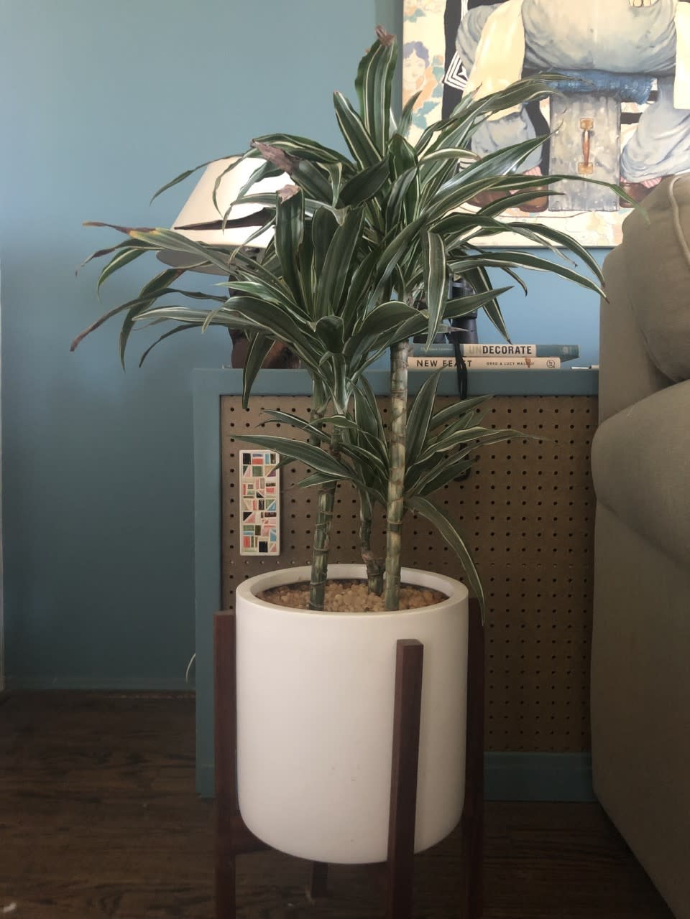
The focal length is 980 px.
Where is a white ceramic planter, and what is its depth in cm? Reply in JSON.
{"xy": [343, 719], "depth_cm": 110.9}
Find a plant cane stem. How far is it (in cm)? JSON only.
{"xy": [396, 472], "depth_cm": 119.5}
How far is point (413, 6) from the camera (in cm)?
206.7
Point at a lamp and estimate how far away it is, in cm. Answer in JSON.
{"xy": [227, 235], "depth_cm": 166.4}
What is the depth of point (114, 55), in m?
2.072
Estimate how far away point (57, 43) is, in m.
2.066
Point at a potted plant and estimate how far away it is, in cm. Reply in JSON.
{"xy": [338, 324], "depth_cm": 109.4}
